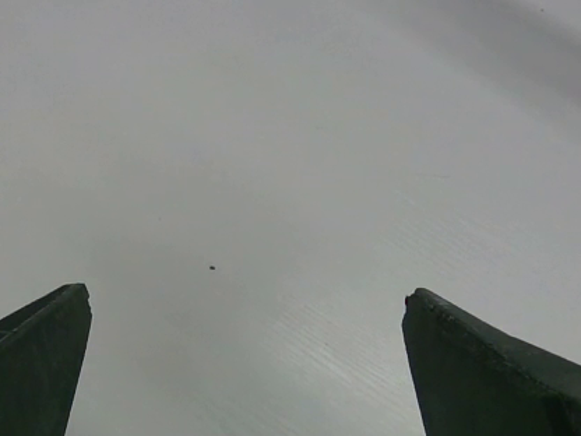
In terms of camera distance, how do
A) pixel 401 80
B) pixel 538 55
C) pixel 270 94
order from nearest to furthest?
pixel 270 94 → pixel 401 80 → pixel 538 55

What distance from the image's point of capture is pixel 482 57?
0.510m

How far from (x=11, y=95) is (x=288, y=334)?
268 millimetres

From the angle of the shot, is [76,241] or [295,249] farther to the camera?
[295,249]

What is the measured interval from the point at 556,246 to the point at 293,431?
9.73 inches

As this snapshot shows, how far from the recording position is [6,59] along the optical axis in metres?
0.404

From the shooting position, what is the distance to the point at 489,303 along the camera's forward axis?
15.49 inches

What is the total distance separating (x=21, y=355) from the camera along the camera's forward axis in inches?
3.99

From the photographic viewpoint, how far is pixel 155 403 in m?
0.314

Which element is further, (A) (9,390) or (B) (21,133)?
(B) (21,133)

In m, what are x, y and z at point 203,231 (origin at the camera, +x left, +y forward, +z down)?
(0.060, 0.372, 0.009)

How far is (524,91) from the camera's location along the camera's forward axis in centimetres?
50.0

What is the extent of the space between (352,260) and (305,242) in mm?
35

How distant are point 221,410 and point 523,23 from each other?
0.457m

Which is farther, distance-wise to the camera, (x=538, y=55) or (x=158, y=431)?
(x=538, y=55)

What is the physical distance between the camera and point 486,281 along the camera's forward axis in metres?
0.402

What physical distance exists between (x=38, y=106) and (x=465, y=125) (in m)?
0.340

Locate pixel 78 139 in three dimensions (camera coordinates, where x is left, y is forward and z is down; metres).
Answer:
(0.154, 0.386, -0.057)

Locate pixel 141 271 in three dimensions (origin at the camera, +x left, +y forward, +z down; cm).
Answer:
(9.8, 35.0, 3.5)

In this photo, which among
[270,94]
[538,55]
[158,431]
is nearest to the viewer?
[158,431]

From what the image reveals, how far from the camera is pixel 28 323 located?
0.353ft

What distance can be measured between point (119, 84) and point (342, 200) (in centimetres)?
19.3

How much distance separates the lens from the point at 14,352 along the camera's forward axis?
0.323ft
